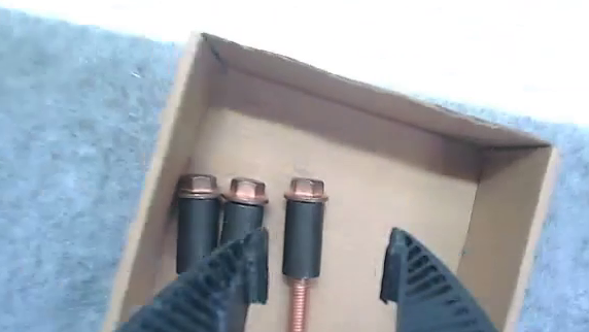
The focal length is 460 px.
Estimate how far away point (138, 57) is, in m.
0.215
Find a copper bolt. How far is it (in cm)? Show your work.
Position in the image: (248, 192)
Edge pixels: (230, 188), (264, 193)
Size in pixels = sqrt((264 - 230)^2 + (193 - 188)^2) = 34 px
True size: about 1.5 cm
Depth = focal length * true size / size in pixels = 460 * 1.5 / 34 = 20.3 cm
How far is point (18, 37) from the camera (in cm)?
21.0
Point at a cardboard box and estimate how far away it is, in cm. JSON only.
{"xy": [452, 177], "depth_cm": 23.1}
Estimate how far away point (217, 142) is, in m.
0.218
